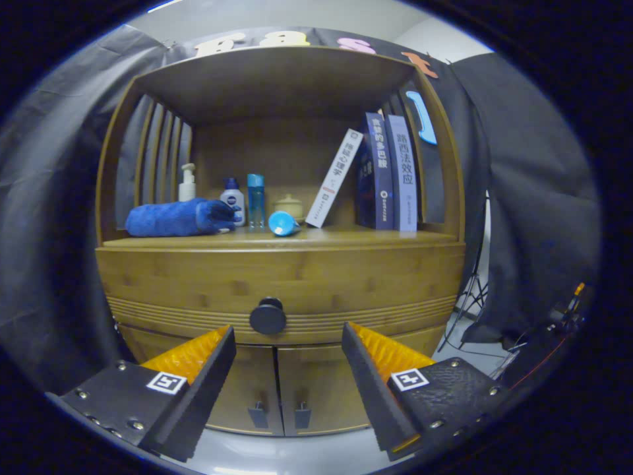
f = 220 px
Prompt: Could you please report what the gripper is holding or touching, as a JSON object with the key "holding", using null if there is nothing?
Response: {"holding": null}

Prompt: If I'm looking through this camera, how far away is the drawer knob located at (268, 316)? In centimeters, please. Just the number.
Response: 20.3

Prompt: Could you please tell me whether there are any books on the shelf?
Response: Yes, there are books on the shelf.

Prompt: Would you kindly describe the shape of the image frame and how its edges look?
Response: Rounded fisheye view with dark edges

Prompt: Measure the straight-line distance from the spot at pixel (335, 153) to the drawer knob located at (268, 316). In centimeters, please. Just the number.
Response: 54.5

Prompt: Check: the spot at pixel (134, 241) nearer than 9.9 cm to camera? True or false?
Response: False.

